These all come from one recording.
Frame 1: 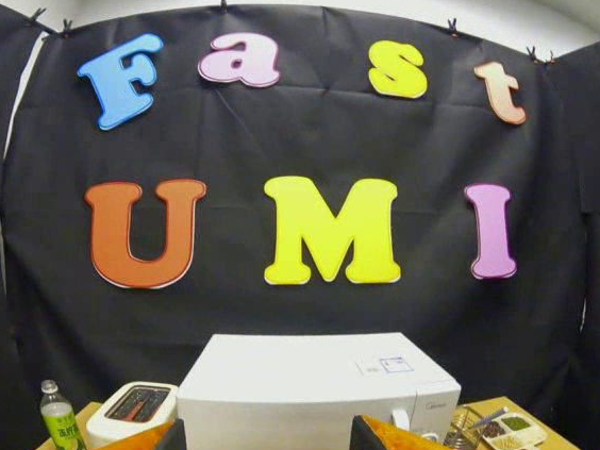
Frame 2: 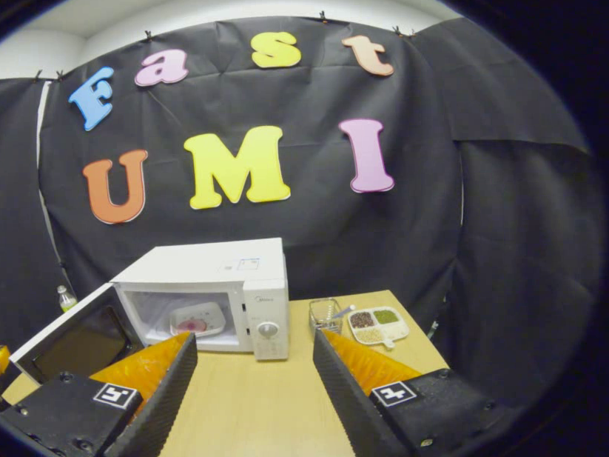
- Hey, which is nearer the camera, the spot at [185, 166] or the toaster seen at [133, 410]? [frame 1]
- The toaster seen at [133, 410], by the look of it.
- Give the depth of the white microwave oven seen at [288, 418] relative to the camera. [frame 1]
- It's 36 centimetres away.
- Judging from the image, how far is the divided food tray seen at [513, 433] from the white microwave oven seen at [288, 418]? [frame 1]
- Around 54 centimetres, point to point.
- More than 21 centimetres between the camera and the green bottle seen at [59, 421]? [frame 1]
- yes
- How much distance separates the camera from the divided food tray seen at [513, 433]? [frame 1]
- That's 48 centimetres.
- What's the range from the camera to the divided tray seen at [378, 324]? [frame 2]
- I'd say 60 centimetres.
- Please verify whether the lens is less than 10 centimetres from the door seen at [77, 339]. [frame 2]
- no
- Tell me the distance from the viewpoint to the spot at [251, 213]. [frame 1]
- Somewhere near 81 centimetres.
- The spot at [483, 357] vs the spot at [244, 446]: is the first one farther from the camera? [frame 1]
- yes
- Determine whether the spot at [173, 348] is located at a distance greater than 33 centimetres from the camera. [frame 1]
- yes
